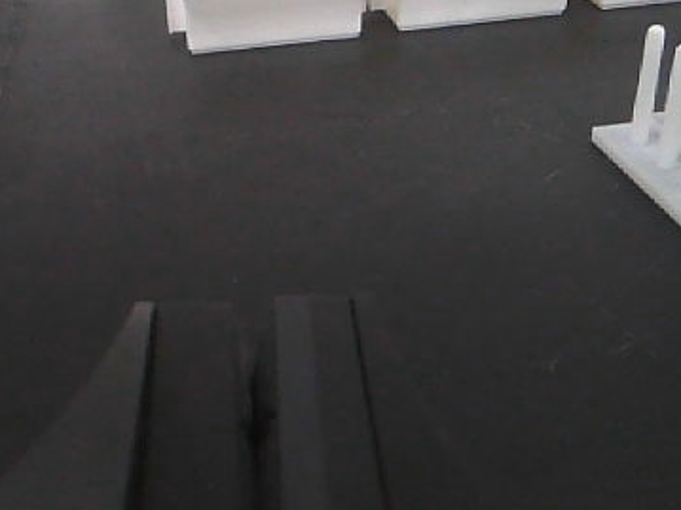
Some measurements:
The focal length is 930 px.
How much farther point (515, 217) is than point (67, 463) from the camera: 40.3 cm.
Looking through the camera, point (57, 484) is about 8.0 cm away.
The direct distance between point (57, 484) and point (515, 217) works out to 42.3 cm.
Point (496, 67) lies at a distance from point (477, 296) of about 25.8 cm.
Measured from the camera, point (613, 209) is 49.0 cm away.
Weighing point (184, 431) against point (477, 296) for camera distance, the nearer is point (184, 431).
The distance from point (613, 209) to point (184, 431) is 42.8 cm.
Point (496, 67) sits 64.1 cm from the camera.
